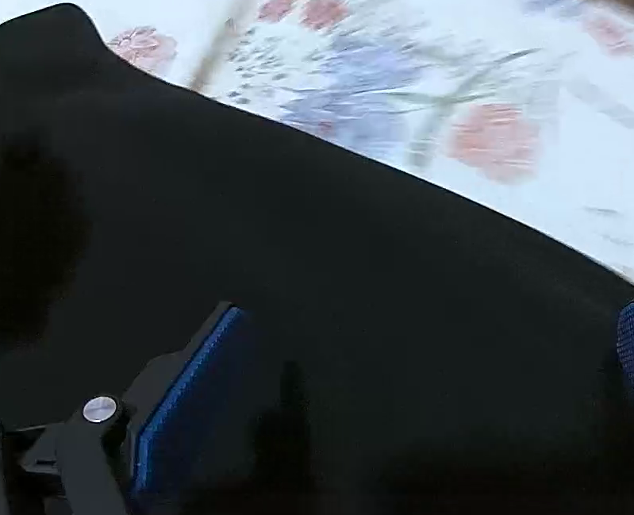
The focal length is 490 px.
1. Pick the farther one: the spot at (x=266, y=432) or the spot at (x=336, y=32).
the spot at (x=336, y=32)
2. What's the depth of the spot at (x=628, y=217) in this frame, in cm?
around 19 centimeters
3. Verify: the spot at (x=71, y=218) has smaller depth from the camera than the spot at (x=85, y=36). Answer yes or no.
yes
